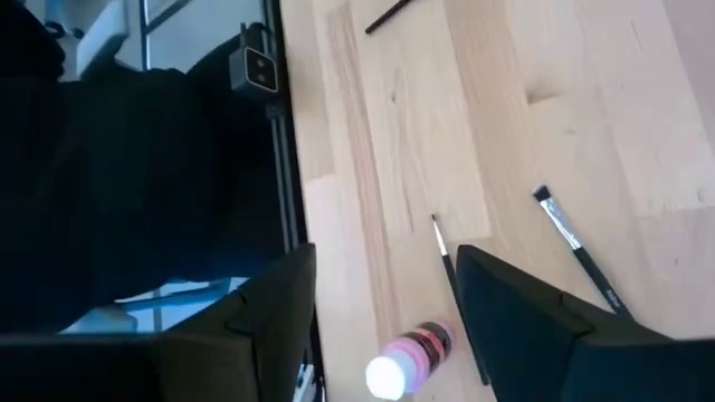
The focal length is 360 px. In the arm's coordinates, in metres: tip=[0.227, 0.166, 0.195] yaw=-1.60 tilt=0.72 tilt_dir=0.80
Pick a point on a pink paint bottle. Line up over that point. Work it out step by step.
Pink paint bottle: pixel (398, 372)
Going straight down, the gripper lands at: (512, 245)
Error right in the image ~ -0.052 m
Error up in the image ~ -0.076 m
Image right, in the arm's axes = (cos(yaw), sin(yaw)) = (cos(-1.60), sin(-1.60)) = (-0.029, -1.000)
Image up, in the arm's axes = (-sin(yaw), cos(yaw)) = (1.000, -0.029)
Move = error right * image right + error up * image up = -0.052 * (-0.029, -1.000) + (-0.076) * (1.000, -0.029) = (-0.074, 0.054) m
Goal = tip + move = (0.227, 0.166) + (-0.074, 0.054) = (0.153, 0.220) m
Length of the move = sqrt((-0.074)**2 + 0.054**2) = 0.092 m
Already lined up (within 0.02 m)? 0.092 >= 0.02, so no
